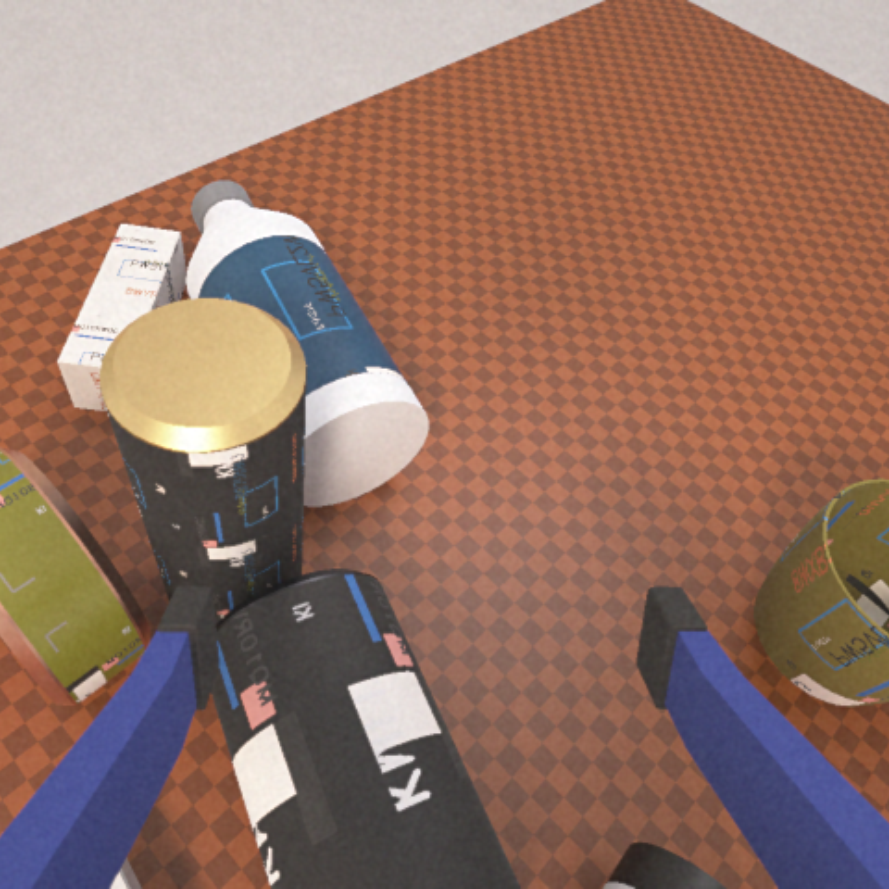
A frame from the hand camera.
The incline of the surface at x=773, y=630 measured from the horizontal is 80 degrees.
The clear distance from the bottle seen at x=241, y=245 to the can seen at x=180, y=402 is 4 millimeters.
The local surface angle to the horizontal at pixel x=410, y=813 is 11 degrees.
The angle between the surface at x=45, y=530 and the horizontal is 18 degrees.
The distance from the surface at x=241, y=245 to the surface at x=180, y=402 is 157 millimeters.
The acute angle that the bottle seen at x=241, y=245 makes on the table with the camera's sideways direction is 61 degrees.
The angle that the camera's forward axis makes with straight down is 37 degrees.
